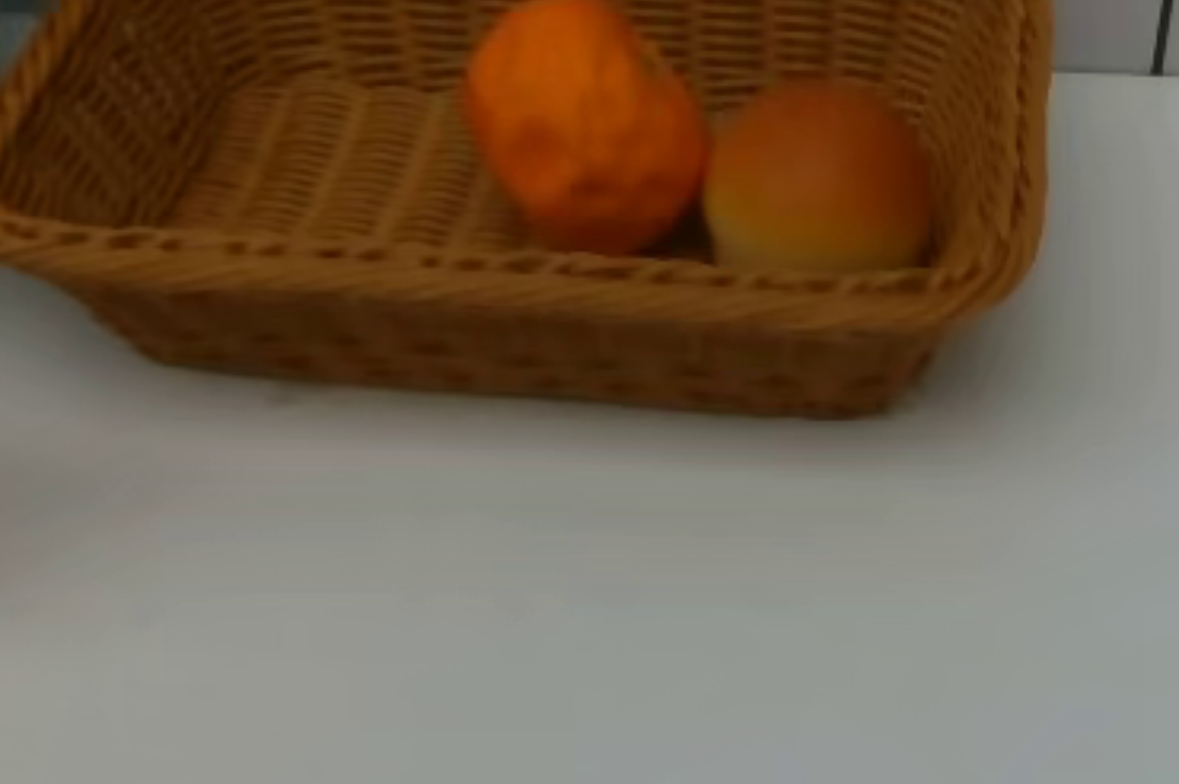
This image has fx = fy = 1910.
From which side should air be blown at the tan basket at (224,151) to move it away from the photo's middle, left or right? Right.
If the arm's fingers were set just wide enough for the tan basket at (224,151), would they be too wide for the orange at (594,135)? Yes.
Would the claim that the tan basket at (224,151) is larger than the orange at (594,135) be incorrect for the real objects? No.
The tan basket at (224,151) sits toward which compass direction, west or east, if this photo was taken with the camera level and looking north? West.
